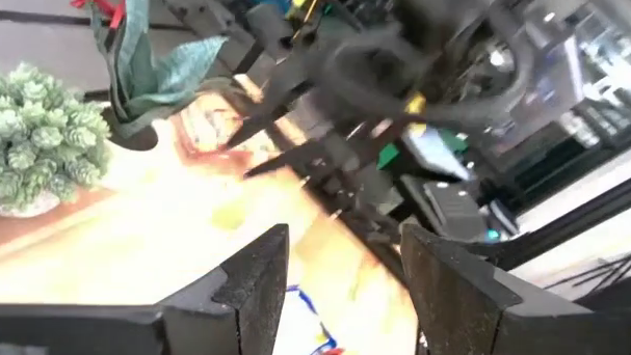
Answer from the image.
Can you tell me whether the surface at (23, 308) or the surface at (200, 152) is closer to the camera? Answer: Looks like the surface at (23, 308).
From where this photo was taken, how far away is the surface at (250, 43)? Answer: Somewhere near 340.4 cm.
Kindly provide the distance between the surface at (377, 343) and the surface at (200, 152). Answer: About 48.3 cm.
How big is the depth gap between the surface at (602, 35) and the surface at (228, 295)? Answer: Roughly 307.6 cm farther from the camera.
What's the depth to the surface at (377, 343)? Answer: It's about 63.1 cm away.
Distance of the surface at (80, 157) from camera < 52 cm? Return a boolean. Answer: True
